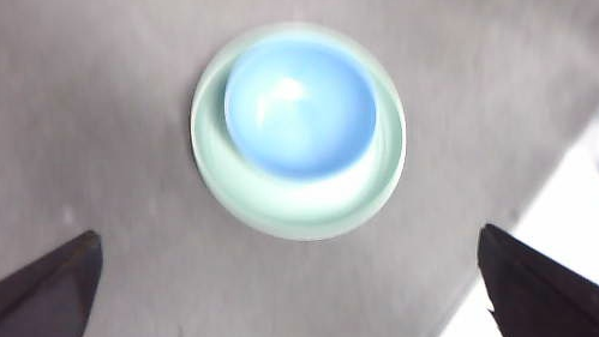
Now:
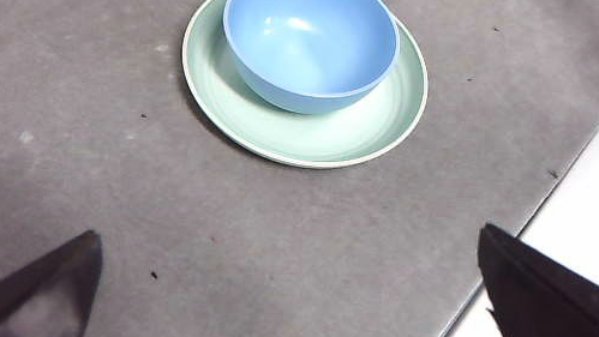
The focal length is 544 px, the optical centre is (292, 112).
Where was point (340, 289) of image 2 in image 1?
[330, 335]
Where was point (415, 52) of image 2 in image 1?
[396, 110]
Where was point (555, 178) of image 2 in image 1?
[514, 217]
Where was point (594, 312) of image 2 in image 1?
on the gripper
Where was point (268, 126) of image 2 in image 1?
[268, 193]
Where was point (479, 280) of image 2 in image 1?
[443, 317]
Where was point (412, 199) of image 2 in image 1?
[390, 249]
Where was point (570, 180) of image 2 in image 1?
[528, 219]
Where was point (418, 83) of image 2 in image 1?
[398, 141]
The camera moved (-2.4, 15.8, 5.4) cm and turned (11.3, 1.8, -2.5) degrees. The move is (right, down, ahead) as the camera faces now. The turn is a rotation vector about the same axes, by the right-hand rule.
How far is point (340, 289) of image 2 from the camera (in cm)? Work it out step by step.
Match in image 1: (330, 335)
Lens distortion: small
Corrected for the turn = (330, 335) rotated by (-11.3, -1.8, 2.5) degrees = (303, 474)
Parallax in y = 474 - 289 = 185 px
Pixels from centre = 474 - 112 = 362 px
Depth = (focal length * move down - pixels from centre * move ahead) / parallax = (544 * 15.8 - 362 * 5.4) / 185 = (8595.2 - 1954.8) / 185 = 6640.4 / 185 = 35.9 cm
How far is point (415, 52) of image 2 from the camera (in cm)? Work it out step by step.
Match in image 1: (396, 110)
Lens distortion: small
Corrected for the turn = (396, 110) rotated by (-11.3, -1.8, 2.5) degrees = (378, 223)
Parallax in y = 223 - 52 = 171 px
Pixels from centre = 223 - 112 = 111 px
Depth = (focal length * move down - pixels from centre * move ahead) / parallax = (544 * 15.8 - 111 * 5.4) / 171 = (8595.2 - 599.4) / 171 = 7995.8 / 171 = 46.8 cm
